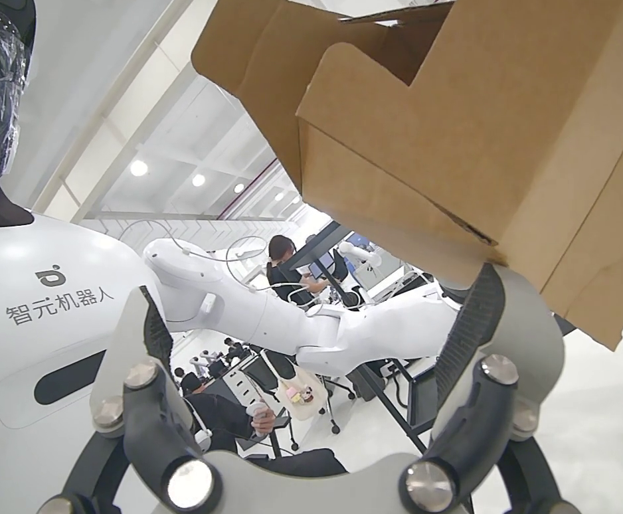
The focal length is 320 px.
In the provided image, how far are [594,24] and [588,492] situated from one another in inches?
16.66

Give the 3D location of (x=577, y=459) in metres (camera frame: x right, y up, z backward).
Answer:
(0.293, -0.226, -0.335)

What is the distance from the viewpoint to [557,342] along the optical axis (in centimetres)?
7.7

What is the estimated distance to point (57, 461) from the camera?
0.232m

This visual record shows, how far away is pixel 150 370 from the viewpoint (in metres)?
0.083

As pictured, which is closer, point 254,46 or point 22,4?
point 254,46

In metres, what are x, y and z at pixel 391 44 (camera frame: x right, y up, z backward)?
(0.029, 0.079, -0.117)

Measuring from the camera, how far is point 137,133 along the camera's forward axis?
379.0cm

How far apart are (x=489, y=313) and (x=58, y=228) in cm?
37.0

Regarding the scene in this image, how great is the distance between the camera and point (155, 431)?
0.227ft

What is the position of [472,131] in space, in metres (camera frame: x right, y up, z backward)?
(0.043, 0.033, -0.084)

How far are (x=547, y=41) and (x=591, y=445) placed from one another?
45.0 centimetres

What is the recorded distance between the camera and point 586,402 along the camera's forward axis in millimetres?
385

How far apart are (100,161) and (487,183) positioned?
15.587 feet

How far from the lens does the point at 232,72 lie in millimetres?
110

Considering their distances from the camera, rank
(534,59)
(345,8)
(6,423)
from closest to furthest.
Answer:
(534,59), (6,423), (345,8)

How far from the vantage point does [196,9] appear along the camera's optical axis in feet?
10.984

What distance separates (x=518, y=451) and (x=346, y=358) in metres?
0.381

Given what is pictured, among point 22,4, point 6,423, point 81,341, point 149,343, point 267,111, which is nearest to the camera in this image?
point 149,343

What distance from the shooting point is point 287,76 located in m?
0.114

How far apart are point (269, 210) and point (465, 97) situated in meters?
6.478

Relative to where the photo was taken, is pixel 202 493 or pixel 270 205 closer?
pixel 202 493

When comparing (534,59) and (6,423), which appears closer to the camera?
(534,59)
